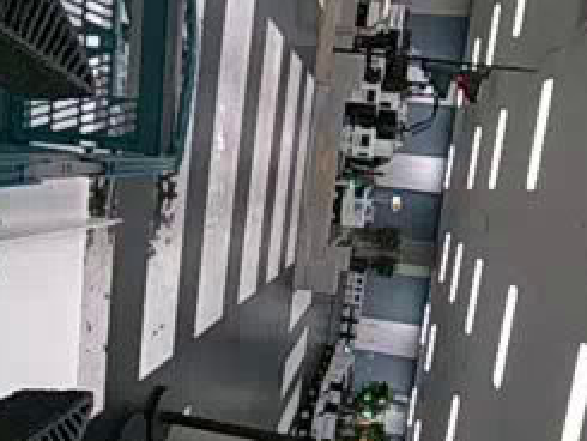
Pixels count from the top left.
How much farther into the scene does the point at column 585, row 106 lie than the point at column 109, row 288?
(a) 1.3m
(b) 2.6m
=> (b)
Estimate the camera's range to the point at column 545, row 104.
(a) 6.0m
(b) 2.2m
(c) 9.9m
(d) 3.7m
=> (a)
Quick one: depth of the point at column 132, row 166?
(a) 0.6m
(b) 0.4m
(c) 0.9m
=> (b)
I need to know which of the point at column 264, row 382 and the point at column 303, row 382 is farther from the camera.
(a) the point at column 303, row 382
(b) the point at column 264, row 382
=> (a)
The point at column 415, row 260 closer than 6.9m to the lens?
(a) No
(b) Yes
=> (a)
